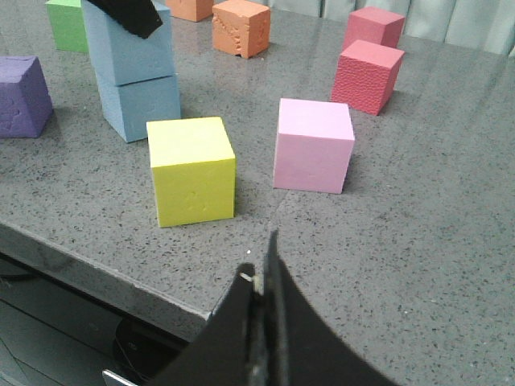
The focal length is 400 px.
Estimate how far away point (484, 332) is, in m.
0.26
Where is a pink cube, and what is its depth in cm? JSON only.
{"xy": [315, 133], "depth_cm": 32.5}
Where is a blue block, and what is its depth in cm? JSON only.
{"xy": [125, 58], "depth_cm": 34.7}
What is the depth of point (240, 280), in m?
0.10
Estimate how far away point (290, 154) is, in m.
0.33
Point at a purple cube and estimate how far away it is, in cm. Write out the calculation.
Location: (26, 104)
Opposite edges: (26, 56), (26, 137)
Span in the image = 137 - 56 = 81 px
Real span ≈ 8.0 cm
Depth = focal length * real span / span in the image = 400 * 8.0 / 81 = 39.5 cm
